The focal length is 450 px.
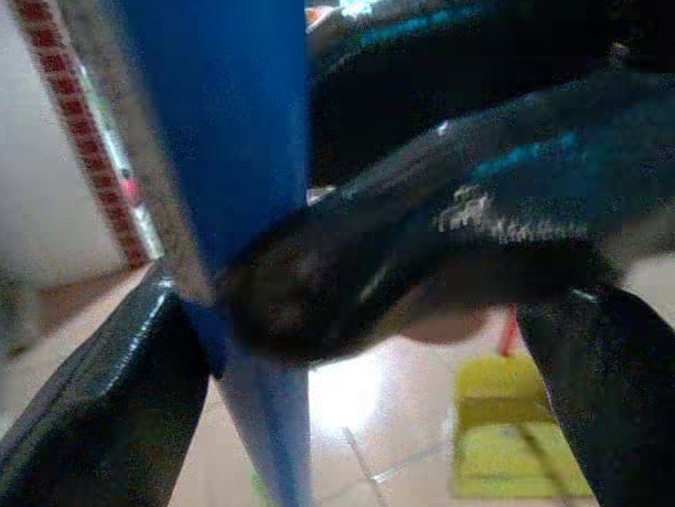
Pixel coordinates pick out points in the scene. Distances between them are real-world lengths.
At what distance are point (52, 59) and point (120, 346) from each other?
1.146 metres

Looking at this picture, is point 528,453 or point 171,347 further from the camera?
point 528,453

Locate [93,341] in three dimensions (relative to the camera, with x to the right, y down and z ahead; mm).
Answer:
(-36, 13, 65)

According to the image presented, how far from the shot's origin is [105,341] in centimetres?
6.4

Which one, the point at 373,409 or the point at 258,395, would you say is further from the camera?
the point at 373,409

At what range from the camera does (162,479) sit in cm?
6.8

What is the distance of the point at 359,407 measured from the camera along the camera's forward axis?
0.944 meters

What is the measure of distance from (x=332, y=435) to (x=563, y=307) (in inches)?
35.40

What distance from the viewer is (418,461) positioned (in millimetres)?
868

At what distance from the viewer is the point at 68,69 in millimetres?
973

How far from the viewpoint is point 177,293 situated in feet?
0.218

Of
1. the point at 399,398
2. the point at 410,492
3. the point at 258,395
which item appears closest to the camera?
the point at 258,395

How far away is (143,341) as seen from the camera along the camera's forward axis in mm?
63

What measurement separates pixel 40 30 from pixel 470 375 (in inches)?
45.12

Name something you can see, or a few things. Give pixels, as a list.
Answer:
- handle (224, 150)

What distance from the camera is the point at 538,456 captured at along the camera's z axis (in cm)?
87.2

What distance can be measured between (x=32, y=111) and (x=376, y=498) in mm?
1077

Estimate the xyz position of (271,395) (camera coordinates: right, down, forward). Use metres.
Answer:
(-0.013, 0.027, 0.086)
